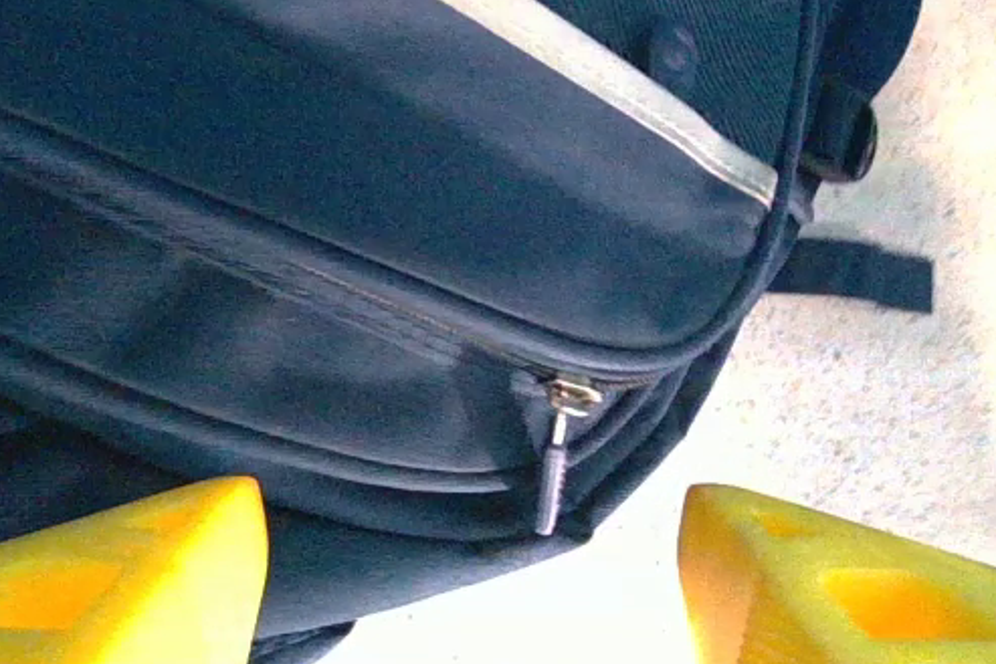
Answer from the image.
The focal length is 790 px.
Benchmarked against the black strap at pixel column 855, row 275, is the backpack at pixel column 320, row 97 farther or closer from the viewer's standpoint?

closer

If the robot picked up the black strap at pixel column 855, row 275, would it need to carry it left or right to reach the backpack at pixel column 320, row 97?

left

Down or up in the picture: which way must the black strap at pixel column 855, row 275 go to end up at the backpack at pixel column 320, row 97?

up

